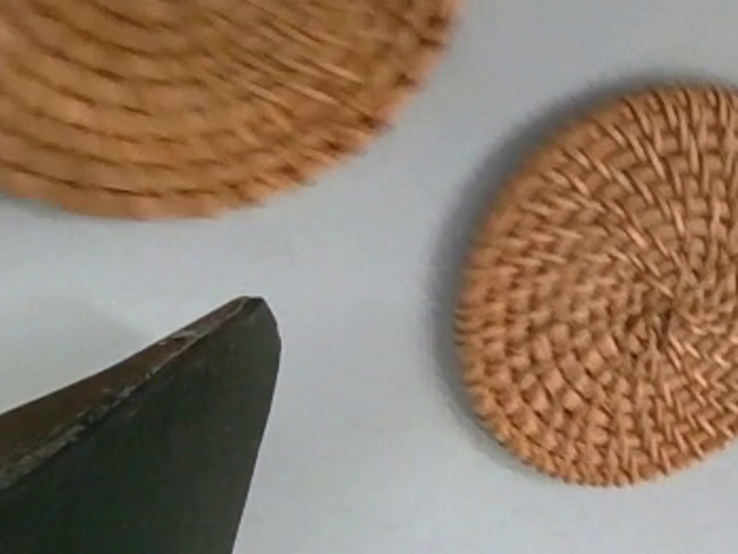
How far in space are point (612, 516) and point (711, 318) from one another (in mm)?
61

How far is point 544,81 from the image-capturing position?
0.180 meters

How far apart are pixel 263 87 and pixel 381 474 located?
0.305 feet

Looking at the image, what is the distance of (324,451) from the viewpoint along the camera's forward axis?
0.675 feet

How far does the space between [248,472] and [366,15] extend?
8.0 cm

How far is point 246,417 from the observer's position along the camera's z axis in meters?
0.143

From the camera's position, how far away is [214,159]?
16.9cm

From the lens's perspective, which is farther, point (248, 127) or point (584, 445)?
point (584, 445)

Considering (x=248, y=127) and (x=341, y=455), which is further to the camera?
(x=341, y=455)

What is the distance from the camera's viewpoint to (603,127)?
18.2 centimetres

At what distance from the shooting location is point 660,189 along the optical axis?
18.9cm

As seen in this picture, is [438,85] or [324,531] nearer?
[438,85]

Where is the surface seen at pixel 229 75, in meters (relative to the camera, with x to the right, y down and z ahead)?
(-0.024, -0.035, 0.163)

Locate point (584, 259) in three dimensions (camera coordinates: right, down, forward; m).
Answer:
(0.047, -0.004, 0.193)

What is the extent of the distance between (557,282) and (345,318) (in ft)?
0.149

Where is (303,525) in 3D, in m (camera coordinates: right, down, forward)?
(-0.013, 0.055, 0.212)

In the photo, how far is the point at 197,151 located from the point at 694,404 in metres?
0.131

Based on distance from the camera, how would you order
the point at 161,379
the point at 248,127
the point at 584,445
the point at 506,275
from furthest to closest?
the point at 584,445 > the point at 506,275 > the point at 248,127 > the point at 161,379

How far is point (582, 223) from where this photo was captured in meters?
0.190

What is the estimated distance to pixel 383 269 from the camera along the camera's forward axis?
19.0cm

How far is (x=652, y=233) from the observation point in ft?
0.633

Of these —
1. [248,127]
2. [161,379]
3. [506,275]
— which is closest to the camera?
[161,379]

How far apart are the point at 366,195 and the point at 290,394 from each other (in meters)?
0.046
